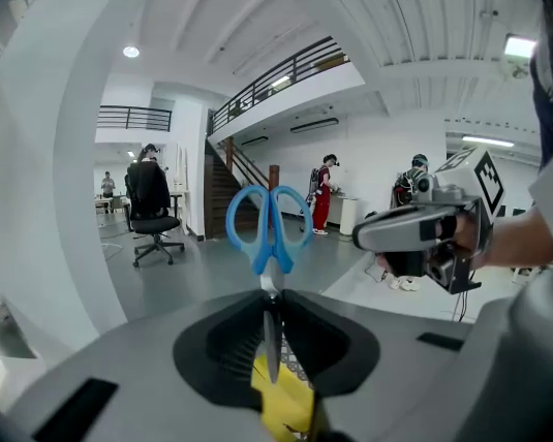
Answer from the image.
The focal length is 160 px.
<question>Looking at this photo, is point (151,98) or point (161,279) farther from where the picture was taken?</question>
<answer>point (151,98)</answer>
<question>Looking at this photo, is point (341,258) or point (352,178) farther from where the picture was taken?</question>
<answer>point (352,178)</answer>
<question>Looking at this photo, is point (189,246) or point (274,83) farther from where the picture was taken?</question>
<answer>point (274,83)</answer>
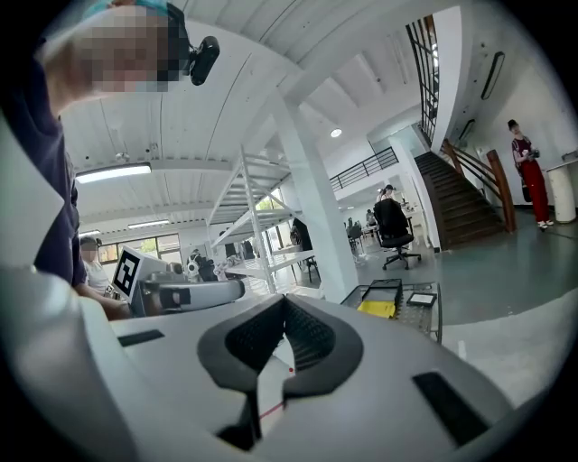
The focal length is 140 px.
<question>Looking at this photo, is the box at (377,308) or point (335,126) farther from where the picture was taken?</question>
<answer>point (335,126)</answer>
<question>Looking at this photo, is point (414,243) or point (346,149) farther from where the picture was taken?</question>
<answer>point (346,149)</answer>
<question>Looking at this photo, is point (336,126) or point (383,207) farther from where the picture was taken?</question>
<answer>point (336,126)</answer>
